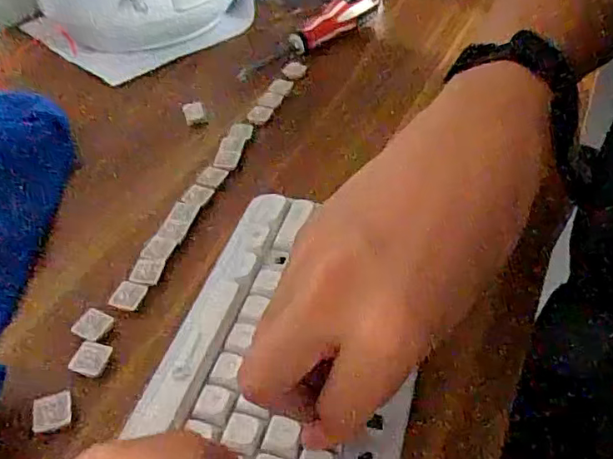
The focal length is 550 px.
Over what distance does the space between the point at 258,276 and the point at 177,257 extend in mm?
66

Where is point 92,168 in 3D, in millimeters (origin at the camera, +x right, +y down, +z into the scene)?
(-168, -48, 433)

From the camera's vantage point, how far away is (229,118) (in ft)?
1.506

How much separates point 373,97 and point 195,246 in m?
0.235

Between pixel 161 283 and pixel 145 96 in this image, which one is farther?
pixel 145 96

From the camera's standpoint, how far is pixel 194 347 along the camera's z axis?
28.3 centimetres

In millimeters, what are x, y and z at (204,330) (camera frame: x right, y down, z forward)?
(-53, 53, 289)

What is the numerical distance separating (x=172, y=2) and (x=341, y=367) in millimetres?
449

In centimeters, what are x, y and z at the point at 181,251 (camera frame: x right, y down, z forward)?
(-8.1, 1.4, 35.9)

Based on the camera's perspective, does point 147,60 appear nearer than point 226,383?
No

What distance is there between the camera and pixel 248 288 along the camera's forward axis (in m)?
0.313

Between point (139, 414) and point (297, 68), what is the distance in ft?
1.150

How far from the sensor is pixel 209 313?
0.298 m

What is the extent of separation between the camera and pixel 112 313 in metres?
0.318

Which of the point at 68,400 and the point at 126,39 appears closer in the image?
the point at 68,400

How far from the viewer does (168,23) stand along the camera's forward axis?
54.5 centimetres

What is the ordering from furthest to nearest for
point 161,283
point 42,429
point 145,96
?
1. point 145,96
2. point 161,283
3. point 42,429

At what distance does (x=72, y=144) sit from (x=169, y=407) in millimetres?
259

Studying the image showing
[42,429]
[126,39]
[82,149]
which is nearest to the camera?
[42,429]

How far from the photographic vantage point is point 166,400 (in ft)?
0.867

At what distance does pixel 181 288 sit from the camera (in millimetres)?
339

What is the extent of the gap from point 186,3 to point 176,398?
0.410 meters

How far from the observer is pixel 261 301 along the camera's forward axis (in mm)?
306
